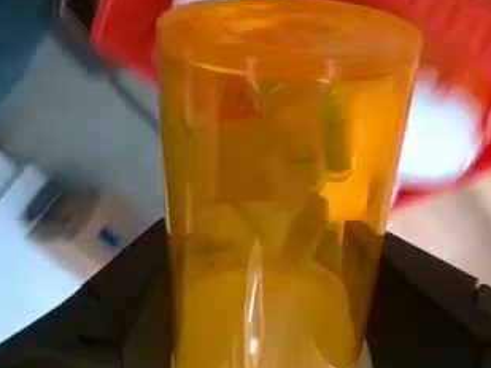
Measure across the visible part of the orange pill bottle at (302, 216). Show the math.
Real size ≈ 3.6 cm
Opposite edges: (166, 216), (388, 216)
Apparent size = 388 - 166 = 222 px
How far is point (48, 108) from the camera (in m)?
2.499
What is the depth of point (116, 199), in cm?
298.4
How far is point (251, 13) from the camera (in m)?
0.087
